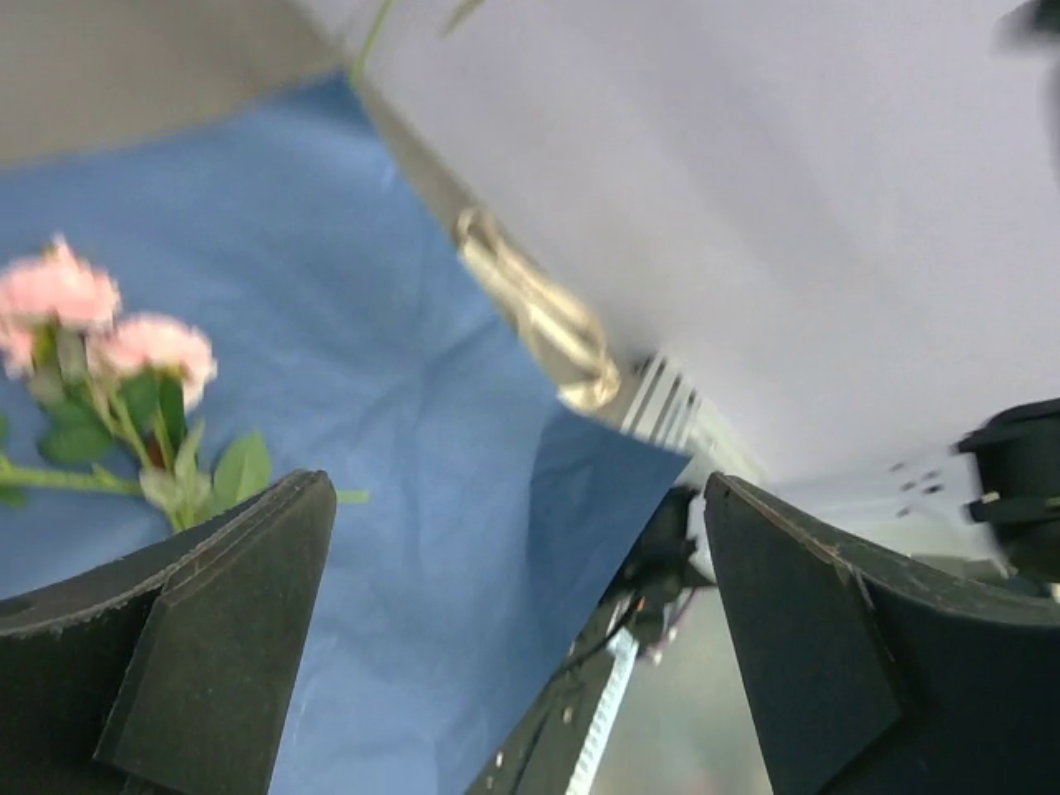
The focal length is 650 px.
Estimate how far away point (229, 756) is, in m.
0.096
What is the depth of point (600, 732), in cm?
56.7
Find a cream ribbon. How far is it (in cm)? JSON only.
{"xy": [547, 313], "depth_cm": 71.7}
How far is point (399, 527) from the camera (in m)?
0.521
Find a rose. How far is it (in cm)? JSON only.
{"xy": [144, 340], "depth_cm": 40.1}
